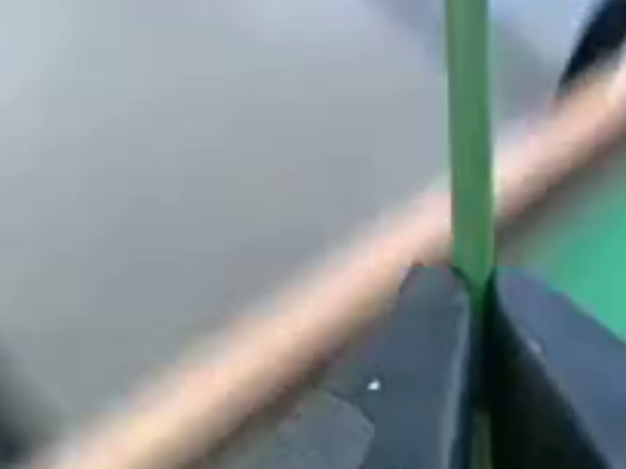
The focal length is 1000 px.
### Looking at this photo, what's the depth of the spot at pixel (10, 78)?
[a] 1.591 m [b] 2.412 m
a

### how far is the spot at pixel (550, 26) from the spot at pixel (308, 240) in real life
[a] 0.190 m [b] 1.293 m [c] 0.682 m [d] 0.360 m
c

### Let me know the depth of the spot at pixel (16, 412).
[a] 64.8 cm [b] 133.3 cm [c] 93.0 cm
b

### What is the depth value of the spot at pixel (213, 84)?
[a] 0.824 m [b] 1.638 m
b

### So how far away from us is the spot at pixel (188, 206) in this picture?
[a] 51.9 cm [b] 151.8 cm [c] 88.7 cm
b

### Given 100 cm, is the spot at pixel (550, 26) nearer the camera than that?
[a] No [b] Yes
a

